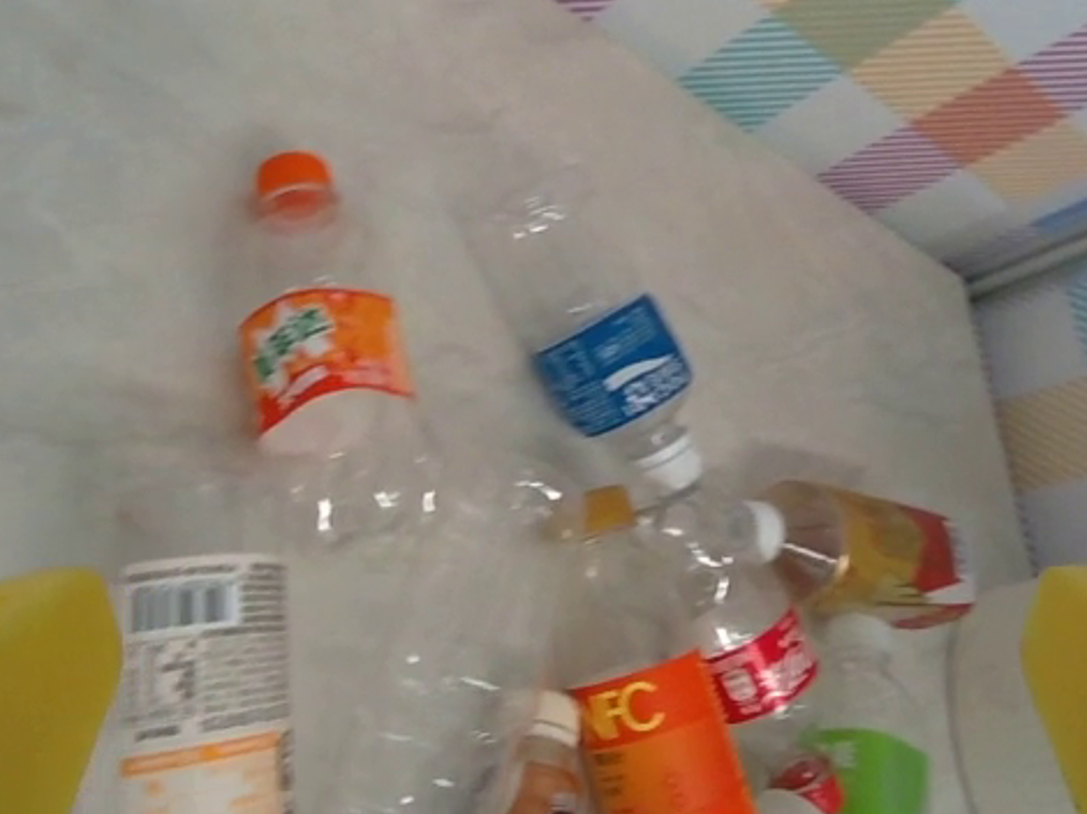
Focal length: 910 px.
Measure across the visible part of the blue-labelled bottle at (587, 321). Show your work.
Real span ≈ 15.4 cm
Endpoints: (516, 190), (657, 450)
Span in pixels = sqrt((657 - 516)^2 + (450 - 190)^2) = 296 px
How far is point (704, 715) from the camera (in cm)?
35.1
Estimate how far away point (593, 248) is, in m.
0.514
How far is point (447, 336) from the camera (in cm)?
41.6
